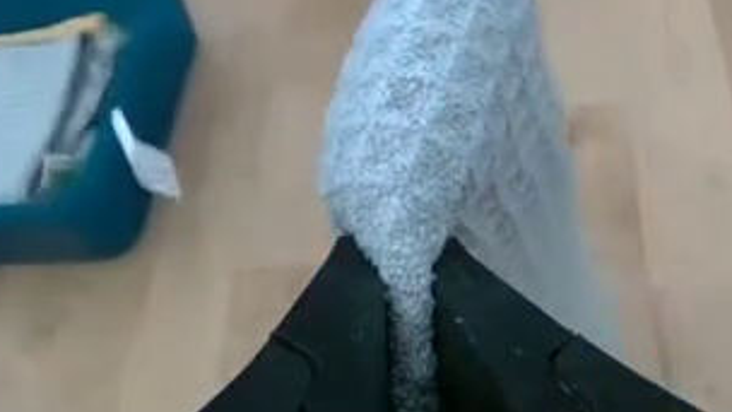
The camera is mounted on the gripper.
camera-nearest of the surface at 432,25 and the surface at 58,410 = surface at 432,25
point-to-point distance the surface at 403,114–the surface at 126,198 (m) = 0.317
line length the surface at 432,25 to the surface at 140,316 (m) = 0.315
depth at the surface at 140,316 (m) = 0.386
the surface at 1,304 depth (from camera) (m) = 0.414
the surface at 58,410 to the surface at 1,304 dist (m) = 0.080
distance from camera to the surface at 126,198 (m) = 0.389
